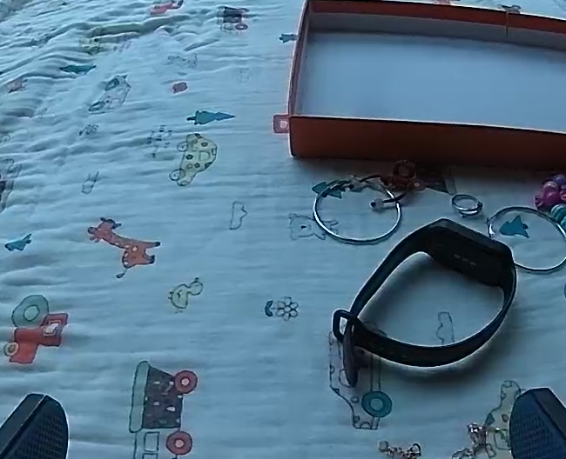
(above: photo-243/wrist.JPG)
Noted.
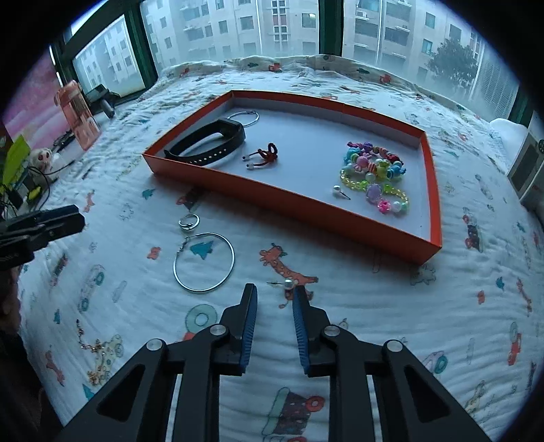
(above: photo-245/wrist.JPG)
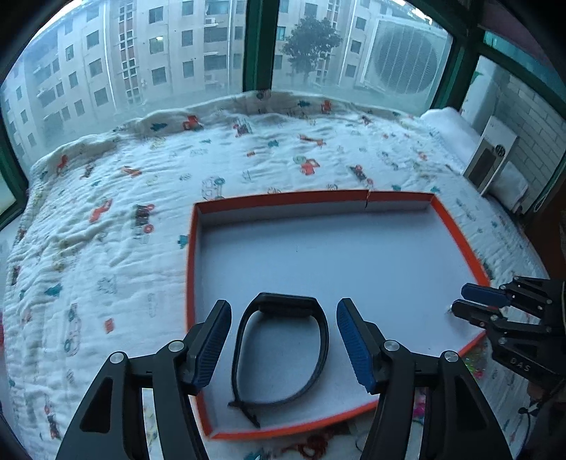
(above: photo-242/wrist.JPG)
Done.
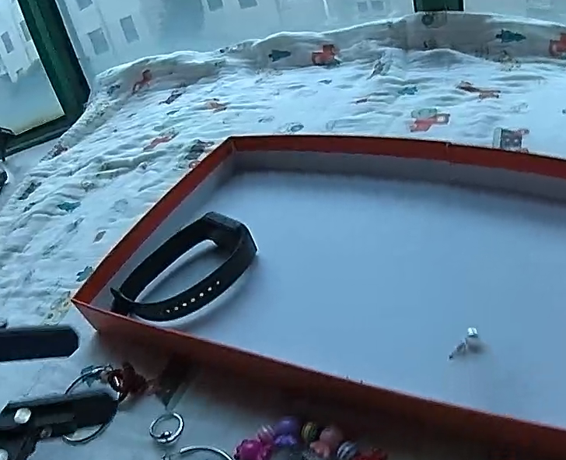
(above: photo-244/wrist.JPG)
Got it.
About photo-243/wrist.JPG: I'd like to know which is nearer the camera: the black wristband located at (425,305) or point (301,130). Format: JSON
{"value": "black wristband located at (425,305)"}
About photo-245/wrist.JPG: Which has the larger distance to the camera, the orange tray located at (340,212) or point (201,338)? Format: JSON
{"value": "orange tray located at (340,212)"}
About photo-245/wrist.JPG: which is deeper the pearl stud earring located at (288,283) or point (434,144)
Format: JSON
{"value": "point (434,144)"}
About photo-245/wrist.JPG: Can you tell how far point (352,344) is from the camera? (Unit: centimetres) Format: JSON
{"value_cm": 6.2}
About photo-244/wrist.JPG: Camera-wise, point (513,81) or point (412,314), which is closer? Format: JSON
{"value": "point (412,314)"}
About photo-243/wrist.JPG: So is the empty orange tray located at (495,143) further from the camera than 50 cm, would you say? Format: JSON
{"value": false}
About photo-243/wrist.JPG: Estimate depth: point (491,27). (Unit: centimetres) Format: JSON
{"value_cm": 43.7}
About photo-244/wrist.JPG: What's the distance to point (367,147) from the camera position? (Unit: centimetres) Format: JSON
{"value_cm": 34.0}
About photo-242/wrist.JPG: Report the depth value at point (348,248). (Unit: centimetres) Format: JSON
{"value_cm": 21.0}
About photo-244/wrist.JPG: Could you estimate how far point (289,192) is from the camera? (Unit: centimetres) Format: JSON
{"value_cm": 35.6}
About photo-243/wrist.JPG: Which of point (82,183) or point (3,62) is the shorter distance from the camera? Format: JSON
{"value": "point (82,183)"}
